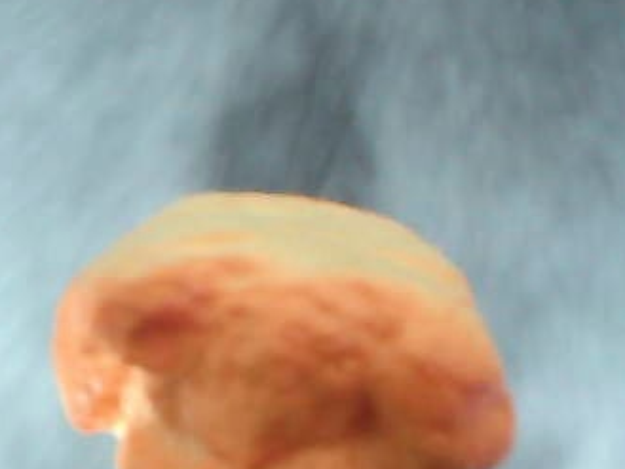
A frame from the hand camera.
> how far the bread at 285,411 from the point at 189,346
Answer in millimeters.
They're about 11 millimeters apart.
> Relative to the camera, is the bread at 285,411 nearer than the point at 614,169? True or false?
True.
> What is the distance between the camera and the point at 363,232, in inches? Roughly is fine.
I'd say 4 inches.
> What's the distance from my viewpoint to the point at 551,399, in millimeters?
That's 143 millimeters.
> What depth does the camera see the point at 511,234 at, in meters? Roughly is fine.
I'd say 0.13 meters.
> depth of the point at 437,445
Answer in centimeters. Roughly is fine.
About 8 centimeters.
